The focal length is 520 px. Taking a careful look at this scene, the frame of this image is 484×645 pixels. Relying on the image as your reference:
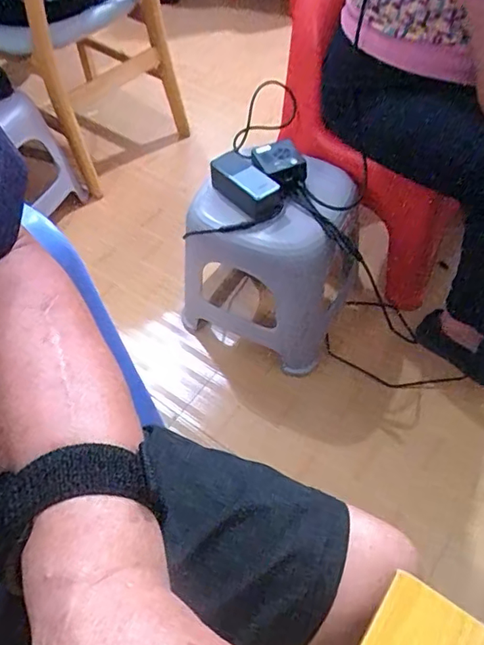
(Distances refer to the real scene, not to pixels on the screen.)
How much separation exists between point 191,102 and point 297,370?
53.37 inches

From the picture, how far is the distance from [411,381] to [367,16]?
0.694 metres

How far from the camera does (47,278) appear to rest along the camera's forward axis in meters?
0.280

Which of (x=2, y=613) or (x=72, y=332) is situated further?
(x=72, y=332)

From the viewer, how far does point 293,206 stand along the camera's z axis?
3.025 feet

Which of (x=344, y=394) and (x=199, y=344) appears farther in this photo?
(x=199, y=344)

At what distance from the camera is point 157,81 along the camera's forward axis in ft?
5.238

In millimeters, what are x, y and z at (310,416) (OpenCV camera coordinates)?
(135, 187, 1025)

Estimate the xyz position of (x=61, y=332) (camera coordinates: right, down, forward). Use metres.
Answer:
(-0.089, 0.005, 0.255)

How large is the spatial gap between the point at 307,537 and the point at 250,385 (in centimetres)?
72.0

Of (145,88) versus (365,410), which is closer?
(365,410)

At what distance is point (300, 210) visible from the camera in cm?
91.7

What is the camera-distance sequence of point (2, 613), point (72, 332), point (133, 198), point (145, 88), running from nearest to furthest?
point (2, 613) → point (72, 332) → point (133, 198) → point (145, 88)

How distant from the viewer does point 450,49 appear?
79.3 centimetres

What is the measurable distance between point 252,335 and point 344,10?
0.703 metres

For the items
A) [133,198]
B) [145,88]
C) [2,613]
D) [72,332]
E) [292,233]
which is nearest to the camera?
[2,613]

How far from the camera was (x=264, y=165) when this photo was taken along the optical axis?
3.126 feet

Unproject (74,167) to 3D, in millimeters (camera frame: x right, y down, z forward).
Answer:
(-467, -432, 1441)

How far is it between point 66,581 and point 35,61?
136.5 centimetres

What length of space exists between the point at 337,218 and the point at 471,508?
0.541m

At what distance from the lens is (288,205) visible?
922 millimetres

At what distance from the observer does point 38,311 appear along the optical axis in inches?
10.10

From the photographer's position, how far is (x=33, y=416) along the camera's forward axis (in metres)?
0.215
